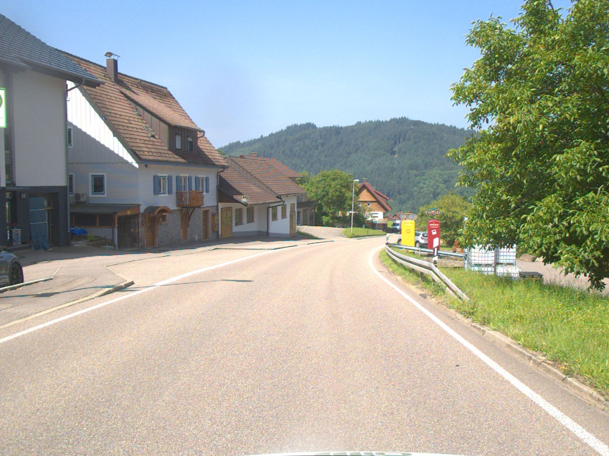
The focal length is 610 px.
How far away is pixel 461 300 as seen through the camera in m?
11.5

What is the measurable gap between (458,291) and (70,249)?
25.3 meters

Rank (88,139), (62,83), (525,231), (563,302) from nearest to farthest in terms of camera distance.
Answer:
(563,302)
(525,231)
(62,83)
(88,139)

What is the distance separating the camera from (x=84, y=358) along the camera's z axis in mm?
7064

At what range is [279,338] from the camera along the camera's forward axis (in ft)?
27.3

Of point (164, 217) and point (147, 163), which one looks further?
point (164, 217)

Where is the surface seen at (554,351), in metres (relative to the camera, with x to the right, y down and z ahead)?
(2.84, 1.34, 6.87)

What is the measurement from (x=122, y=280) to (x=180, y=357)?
902 cm

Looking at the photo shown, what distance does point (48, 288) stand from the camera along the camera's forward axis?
13912 mm

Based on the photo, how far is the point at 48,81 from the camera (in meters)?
32.1

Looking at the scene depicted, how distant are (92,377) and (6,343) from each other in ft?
7.72

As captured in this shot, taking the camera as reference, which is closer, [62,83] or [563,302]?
[563,302]

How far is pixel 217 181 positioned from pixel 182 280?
36.6 meters

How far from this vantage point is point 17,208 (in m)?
29.9

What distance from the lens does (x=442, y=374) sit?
6.47 metres

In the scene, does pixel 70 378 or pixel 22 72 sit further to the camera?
pixel 22 72

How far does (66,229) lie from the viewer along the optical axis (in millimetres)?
33718

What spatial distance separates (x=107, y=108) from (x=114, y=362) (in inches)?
1391

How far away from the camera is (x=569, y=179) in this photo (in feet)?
37.5

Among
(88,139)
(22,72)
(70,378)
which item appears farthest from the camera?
(88,139)

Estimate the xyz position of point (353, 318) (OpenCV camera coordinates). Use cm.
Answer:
(83, 146, 1041)

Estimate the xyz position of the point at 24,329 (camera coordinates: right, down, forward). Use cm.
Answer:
(-394, 137, 885)

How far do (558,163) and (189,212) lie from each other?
124 ft
